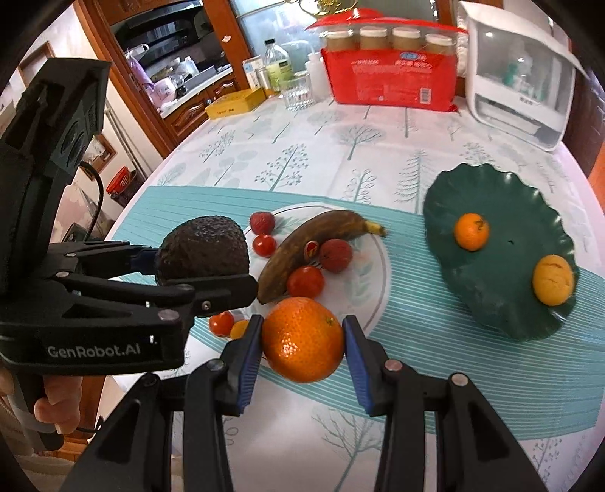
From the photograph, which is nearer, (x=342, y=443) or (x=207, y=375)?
(x=207, y=375)

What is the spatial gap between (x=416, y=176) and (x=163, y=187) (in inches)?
20.47

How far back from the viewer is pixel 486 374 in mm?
146

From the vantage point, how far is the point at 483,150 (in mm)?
284

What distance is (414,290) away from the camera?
0.688 ft

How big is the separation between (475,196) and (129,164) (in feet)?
5.824

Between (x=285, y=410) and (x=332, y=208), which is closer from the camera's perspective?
(x=285, y=410)

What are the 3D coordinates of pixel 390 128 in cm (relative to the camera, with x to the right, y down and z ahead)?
(16.1, -24.5, 35.9)

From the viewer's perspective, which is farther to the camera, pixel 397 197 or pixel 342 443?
pixel 397 197

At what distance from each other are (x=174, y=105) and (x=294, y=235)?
59.04 inches

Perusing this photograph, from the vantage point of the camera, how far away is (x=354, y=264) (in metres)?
0.240

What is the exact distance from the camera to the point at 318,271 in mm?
226

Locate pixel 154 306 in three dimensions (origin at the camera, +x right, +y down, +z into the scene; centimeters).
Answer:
(-6.0, 1.8, 7.8)

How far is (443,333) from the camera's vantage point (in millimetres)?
180

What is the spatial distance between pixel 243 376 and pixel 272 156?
38.8 centimetres

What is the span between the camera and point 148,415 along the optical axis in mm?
46

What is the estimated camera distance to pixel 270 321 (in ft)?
0.356
